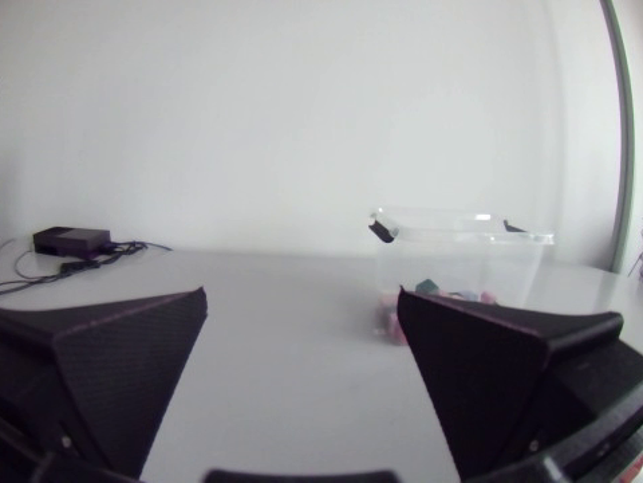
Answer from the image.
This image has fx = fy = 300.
- the surface at <83, 101> depth value: 637 millimeters
- the surface at <225, 405> distance from lens: 283 millimeters
- the surface at <198, 350>-to-surface at <186, 34> depth gap: 260 millimeters
- the surface at <248, 468> z distance from camera: 208 millimeters
- depth at the surface at <365, 105>: 735 millimeters
